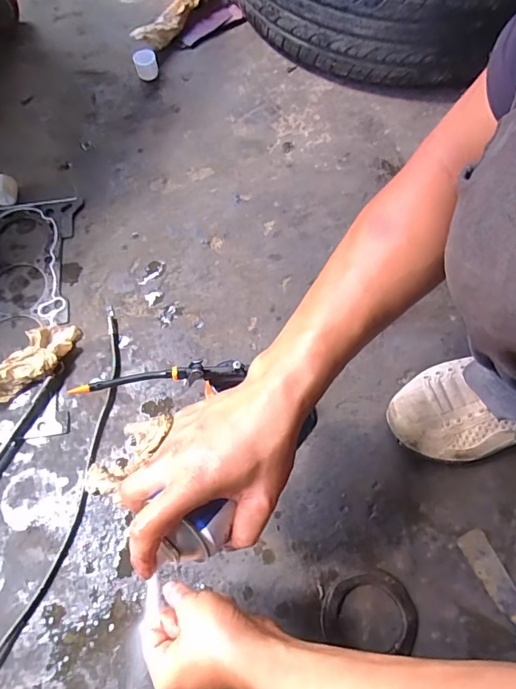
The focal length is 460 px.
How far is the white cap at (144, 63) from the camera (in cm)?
77.7
